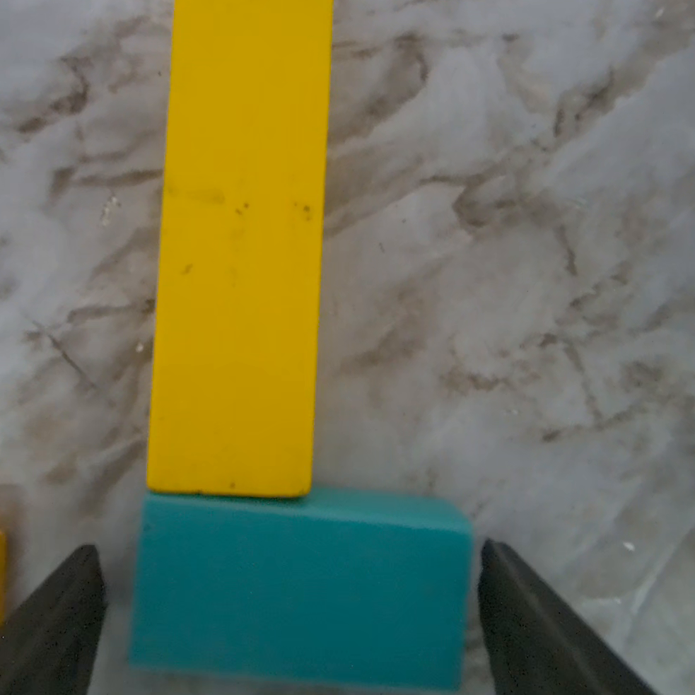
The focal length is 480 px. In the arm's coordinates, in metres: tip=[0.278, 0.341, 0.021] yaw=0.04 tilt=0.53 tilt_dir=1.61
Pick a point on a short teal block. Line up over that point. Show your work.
Short teal block: at (300, 592)
Where the gripper would land: (297, 571)
Error right in the image ≈ 0.000 m
Error up in the image ≈ 0.001 m
Image right, in the arm's axes = (cos(yaw), sin(yaw)) = (cos(0.04), sin(0.04)) = (0.999, 0.040)
Image up, in the arm's axes = (-sin(yaw), cos(yaw)) = (-0.040, 0.999)
Move = error right × image right + error up × image up = 0.000 × (0.999, 0.040) + 0.001 × (-0.040, 0.999) = (0.000, 0.001) m
New position = tip + move = (0.278, 0.341) + (0.000, 0.001) = (0.278, 0.342) m
Length of the move = √(0.000² + 0.001²) = 0.001 m
Already lined up (within 0.02 m)? 0.001 < 0.02, so yes
